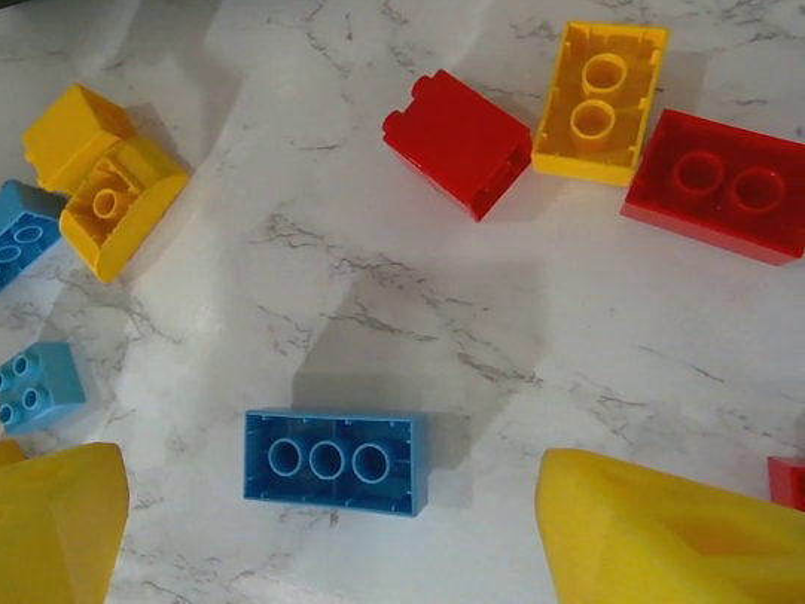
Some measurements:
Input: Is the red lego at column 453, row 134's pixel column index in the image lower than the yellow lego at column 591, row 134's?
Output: Yes
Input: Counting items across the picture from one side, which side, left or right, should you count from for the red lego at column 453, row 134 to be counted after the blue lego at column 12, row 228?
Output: Left
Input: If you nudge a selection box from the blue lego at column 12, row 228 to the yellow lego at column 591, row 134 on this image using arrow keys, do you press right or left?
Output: Right
